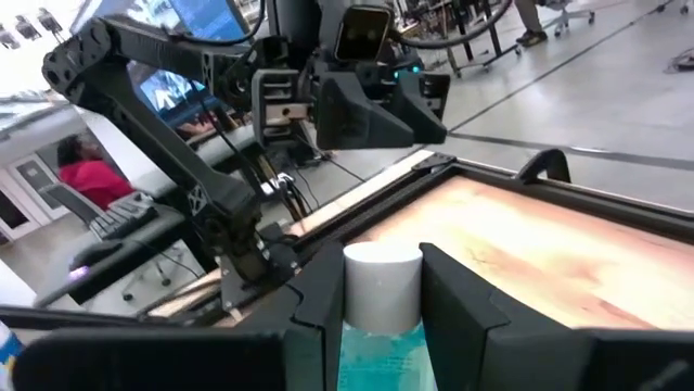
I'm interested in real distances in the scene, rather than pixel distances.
Prompt: Calculate the distance from pixel (650, 129) to pixel (303, 230).
Response: My estimate is 2.359m.

Prompt: In this image, which is closer: pixel (662, 63) or pixel (303, 230)?
Response: Should be pixel (303, 230).

Prompt: Can you tell how far pixel (506, 113) is from the camera?
Response: It's roughly 3.143m from the lens.

Prompt: Find the distance between pixel (650, 129) and the camera.
Response: About 2.039m from the camera.

Prompt: When you look at this photo, can you tell me which of the two, pixel (401, 335) or pixel (59, 75), is positioned farther away from the camera that took it?
Response: Pixel (59, 75).

Prompt: Tell me how far into the scene pixel (345, 361) sits, measured from the camera.
Response: 0.094m, roughly.

